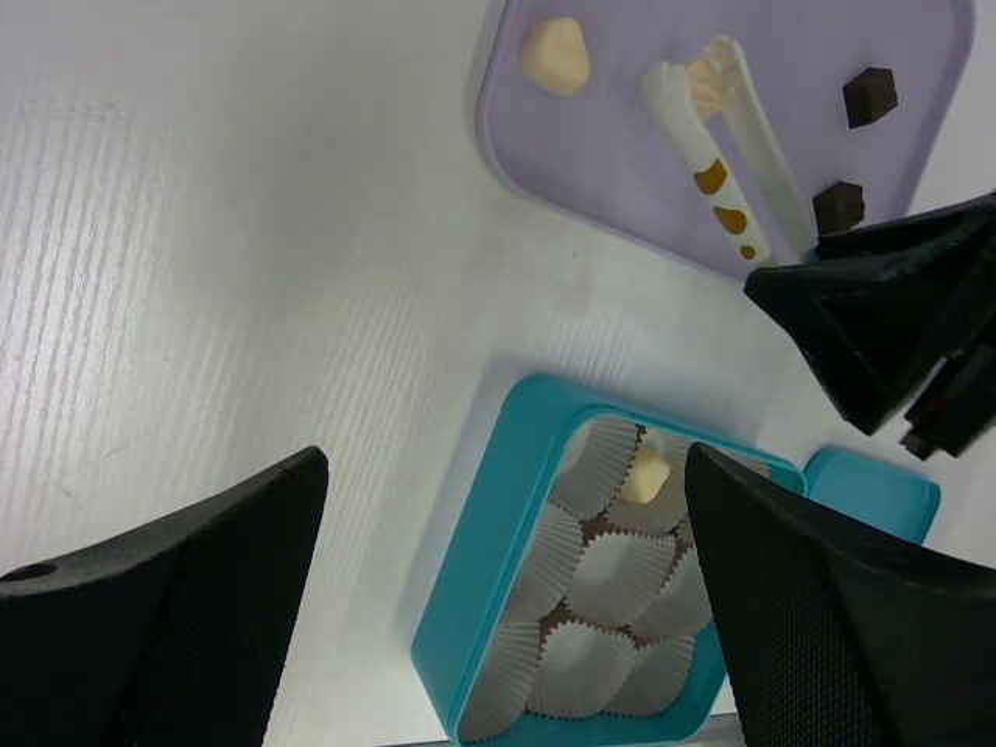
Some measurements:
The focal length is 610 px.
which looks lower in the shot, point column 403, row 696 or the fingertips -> point column 403, row 696
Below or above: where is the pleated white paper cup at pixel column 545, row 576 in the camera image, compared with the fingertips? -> below
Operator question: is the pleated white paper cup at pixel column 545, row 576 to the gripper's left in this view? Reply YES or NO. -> NO
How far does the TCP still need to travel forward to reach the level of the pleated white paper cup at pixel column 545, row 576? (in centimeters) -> 4.8 cm
